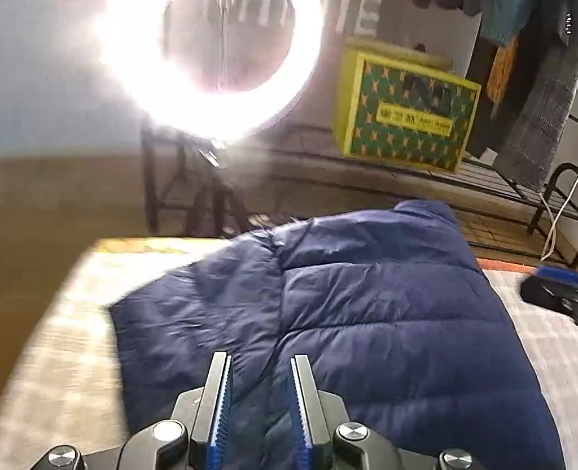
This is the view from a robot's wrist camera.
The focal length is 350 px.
Along the viewing direction, how far away is the yellow-green box at pixel (409, 109)? Report lengths in cm. Leave out the unit.
Answer:
80.5
Along the viewing direction, how far away is the pale plaid bed cover at pixel (70, 372)? Report lengths in cm. Leave out the unit.
Answer:
23.3
Along the viewing direction, how far away is the point at (423, 23)? Report lengths in cm. Leave out the unit.
Answer:
84.9
Along the viewing direction, how far away is the point at (150, 270)? Report lengths in cm. Leave out the unit.
Answer:
34.6
